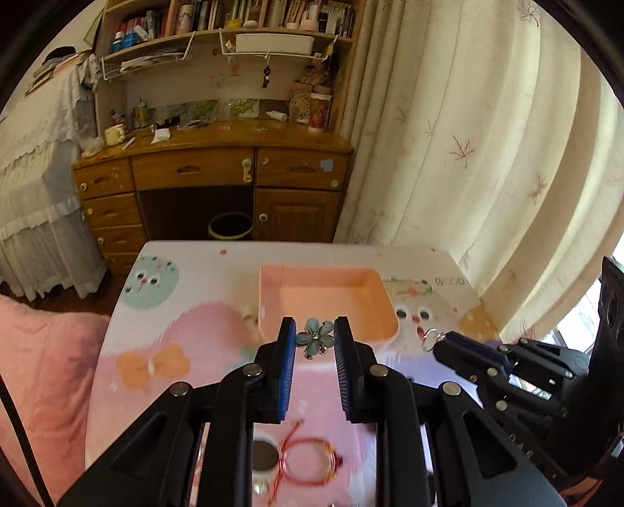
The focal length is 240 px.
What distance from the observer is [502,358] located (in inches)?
4.34

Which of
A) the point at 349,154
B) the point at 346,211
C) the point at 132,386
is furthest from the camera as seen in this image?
the point at 346,211

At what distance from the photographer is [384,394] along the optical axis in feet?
0.223

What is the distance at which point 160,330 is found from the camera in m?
0.276

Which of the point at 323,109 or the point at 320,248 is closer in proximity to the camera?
the point at 320,248

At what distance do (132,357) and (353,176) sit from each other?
2.622 ft

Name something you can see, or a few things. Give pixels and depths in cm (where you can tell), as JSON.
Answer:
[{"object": "blue flower charm", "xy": [316, 337], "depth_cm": 12.6}, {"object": "red bracelet", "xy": [311, 461]}, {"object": "pink tray", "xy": [384, 296], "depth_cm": 32.6}]

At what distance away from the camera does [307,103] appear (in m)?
0.945

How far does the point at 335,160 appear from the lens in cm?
80.3

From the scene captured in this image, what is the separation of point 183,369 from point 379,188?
0.649 metres

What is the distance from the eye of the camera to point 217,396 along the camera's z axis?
6.6cm

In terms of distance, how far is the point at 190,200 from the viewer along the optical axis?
3.432 feet

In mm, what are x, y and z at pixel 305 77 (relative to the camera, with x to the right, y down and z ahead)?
(-25, -923, 920)

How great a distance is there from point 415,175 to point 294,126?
73.4 centimetres

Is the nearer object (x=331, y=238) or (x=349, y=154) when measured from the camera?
(x=349, y=154)

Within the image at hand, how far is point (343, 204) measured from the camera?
942 millimetres

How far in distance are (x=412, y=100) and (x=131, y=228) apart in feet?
3.698

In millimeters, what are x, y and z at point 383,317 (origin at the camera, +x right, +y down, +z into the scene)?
(102, 73, 320)
